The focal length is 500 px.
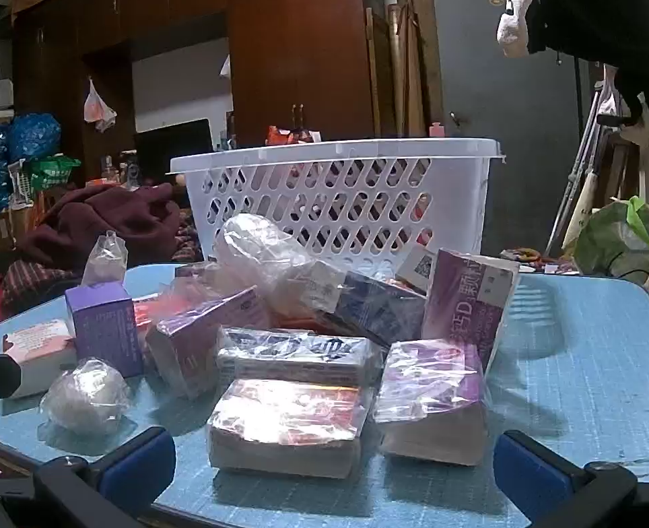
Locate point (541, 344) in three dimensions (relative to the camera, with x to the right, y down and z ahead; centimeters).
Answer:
(14.0, 5.0, 30.0)

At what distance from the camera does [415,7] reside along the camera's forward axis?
2.682 metres

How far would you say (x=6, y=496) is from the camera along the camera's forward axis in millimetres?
70

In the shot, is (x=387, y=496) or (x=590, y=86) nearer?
(x=387, y=496)

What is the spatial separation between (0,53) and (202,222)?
4.132 m

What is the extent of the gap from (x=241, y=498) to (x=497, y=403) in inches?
5.31

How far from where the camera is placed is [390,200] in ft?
1.219

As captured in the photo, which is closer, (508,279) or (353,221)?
(508,279)

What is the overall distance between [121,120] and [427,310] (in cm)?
356.0

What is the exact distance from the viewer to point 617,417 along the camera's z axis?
0.671 feet

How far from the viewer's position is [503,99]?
8.270 feet

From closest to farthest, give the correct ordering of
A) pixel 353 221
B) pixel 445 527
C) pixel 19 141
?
pixel 445 527 < pixel 353 221 < pixel 19 141

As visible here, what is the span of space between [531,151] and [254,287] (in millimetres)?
2612

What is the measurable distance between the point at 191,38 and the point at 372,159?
10.198 feet

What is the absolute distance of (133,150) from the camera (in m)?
3.382

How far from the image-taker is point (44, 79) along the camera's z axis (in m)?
3.042

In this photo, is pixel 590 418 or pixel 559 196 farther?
pixel 559 196

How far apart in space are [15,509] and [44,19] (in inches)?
155.11

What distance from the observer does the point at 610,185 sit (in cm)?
157.3

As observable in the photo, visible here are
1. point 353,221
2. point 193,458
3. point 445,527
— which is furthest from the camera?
point 353,221

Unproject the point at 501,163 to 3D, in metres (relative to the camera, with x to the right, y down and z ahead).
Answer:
(0.962, -0.562, 2.601)

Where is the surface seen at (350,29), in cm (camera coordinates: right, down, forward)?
(12.5, -120.4, 237.3)

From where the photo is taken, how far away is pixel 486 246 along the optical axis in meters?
2.702
